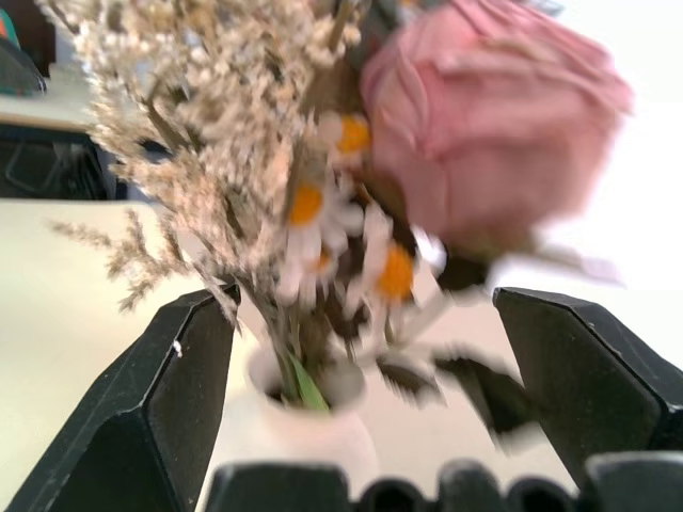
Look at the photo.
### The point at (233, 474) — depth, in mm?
49mm

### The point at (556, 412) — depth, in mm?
80mm

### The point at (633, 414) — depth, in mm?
62mm

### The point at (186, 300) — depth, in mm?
84mm

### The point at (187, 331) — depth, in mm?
73mm

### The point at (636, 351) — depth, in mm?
67mm

